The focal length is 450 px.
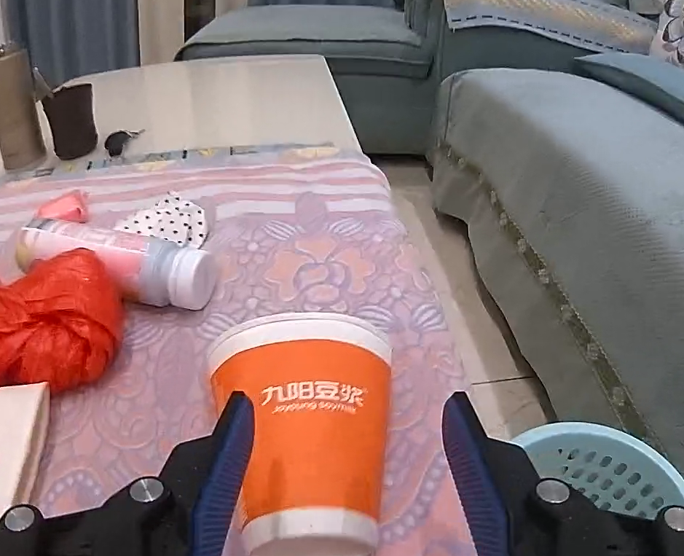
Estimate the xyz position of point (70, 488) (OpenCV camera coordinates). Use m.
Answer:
(-0.142, 0.107, 0.183)

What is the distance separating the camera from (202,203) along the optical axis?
1.311 feet

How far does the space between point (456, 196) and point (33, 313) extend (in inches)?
37.95

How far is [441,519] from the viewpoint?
0.184 metres

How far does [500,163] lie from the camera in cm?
81.0

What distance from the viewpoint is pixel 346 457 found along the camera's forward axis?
16.2 centimetres

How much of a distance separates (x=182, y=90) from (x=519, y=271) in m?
0.704

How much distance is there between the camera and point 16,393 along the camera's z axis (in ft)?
0.642

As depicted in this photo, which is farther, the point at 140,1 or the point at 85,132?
the point at 140,1

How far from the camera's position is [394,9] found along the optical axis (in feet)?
5.830

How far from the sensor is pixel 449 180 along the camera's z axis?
3.468ft

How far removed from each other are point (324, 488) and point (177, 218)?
0.276 m

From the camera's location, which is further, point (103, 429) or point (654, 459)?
point (654, 459)

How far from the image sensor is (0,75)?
1.363 feet

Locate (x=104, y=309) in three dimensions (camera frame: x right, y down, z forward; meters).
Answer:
(-0.140, 0.017, 0.239)

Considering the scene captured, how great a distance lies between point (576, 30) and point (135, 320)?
122.0cm

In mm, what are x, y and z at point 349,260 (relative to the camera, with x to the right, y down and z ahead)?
(5, -13, 338)

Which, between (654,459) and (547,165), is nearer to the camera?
(654,459)

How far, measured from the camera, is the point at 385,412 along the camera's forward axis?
199 mm

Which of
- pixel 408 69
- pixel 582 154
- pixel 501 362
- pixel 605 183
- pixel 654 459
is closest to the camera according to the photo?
pixel 654 459

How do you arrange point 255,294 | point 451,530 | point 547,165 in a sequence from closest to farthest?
point 451,530
point 255,294
point 547,165

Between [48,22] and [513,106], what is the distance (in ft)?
7.608

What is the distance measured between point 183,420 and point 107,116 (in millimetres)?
647
